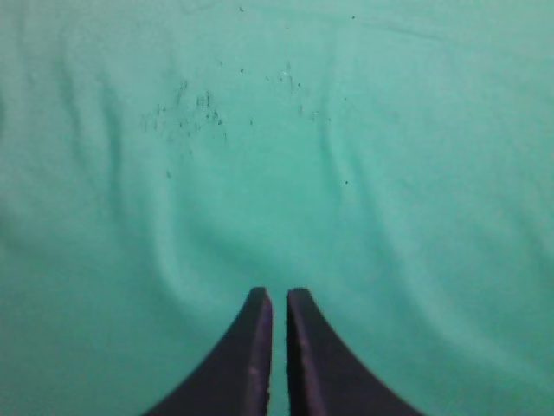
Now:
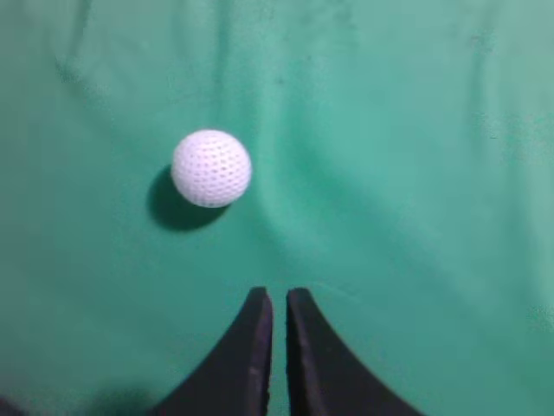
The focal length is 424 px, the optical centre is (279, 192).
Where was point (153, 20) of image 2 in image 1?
[55, 146]
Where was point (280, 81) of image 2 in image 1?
[168, 173]
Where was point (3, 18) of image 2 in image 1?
out of view
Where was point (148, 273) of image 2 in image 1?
[65, 368]
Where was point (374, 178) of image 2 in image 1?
[259, 236]
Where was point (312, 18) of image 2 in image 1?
[187, 122]
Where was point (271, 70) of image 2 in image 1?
[159, 167]
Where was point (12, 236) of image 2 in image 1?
out of view
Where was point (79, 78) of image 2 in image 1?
out of view
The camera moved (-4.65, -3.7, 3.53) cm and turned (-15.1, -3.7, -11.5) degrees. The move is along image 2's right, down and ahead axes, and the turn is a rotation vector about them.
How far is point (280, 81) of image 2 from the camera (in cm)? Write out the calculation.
Same point in image 1: (168, 173)
Lens distortion: small
Without the rotation = (168, 173) rotated by (15.1, 3.7, 11.5) degrees = (209, 38)
Disparity in x = 209 - 280 = -71 px
Pixels from centre = 209 - 279 = -70 px
Depth = (focal length × move right - pixels from centre × move ahead) / disparity = (424 × (-4.65) - (-70) × 3.53) / (-71) = (-1971.6 - (-247.1)) / (-71) = -1724.5 / (-71) = 24.3 cm
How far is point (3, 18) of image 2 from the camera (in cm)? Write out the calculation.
Same point in image 1: out of view, so can't triangulate
Depth ≈ 25.9 cm
